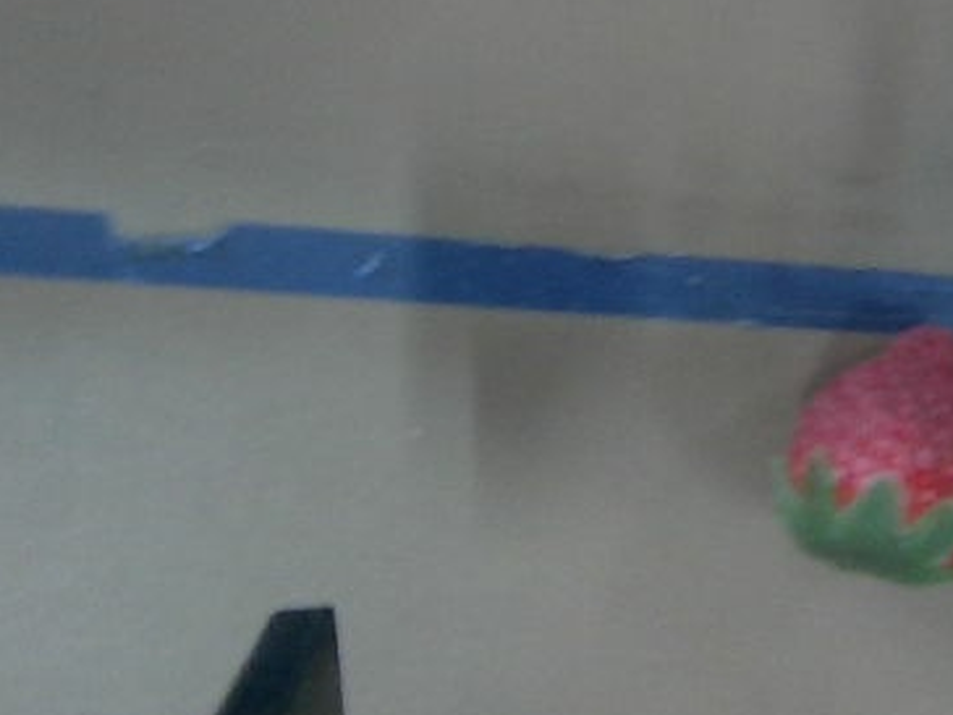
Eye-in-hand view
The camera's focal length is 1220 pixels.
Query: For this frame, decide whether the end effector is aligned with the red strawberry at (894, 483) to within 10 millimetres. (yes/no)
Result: No.
